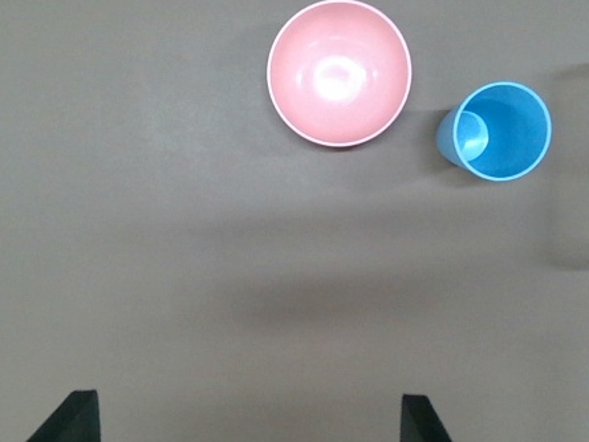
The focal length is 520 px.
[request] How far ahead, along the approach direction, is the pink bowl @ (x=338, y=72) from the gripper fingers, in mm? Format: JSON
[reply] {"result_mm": 376}
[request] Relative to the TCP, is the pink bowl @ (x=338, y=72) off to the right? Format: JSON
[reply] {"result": true}
